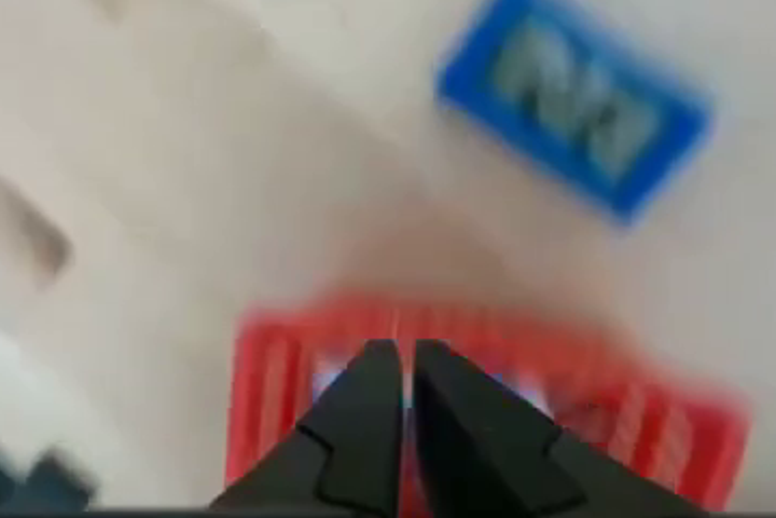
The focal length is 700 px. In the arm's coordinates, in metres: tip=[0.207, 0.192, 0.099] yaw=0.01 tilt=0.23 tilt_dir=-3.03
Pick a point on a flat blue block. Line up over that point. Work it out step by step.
Flat blue block: at (570, 89)
Going straight down, the gripper lands at: (451, 183)
Offset right in the image ≈ 0.028 m
Offset up in the image ≈ 0.030 m
Image right, in the arm's axes = (cos(yaw), sin(yaw)) = (cos(0.01), sin(0.01)) = (1.000, 0.010)
Image up, in the arm's axes = (-sin(yaw), cos(yaw)) = (-0.010, 1.000)
Move = offset right × image right + offset up × image up = 0.028 × (1.000, 0.010) + 0.030 × (-0.010, 1.000) = (0.028, 0.030) m
Goal = tip + move = (0.207, 0.192) + (0.028, 0.030) = (0.235, 0.222) m
Distance to move = √(0.028² + 0.030²) = 0.041 m
Lined up before moving (within 0.02 m)? 0.041 ≥ 0.02, so no
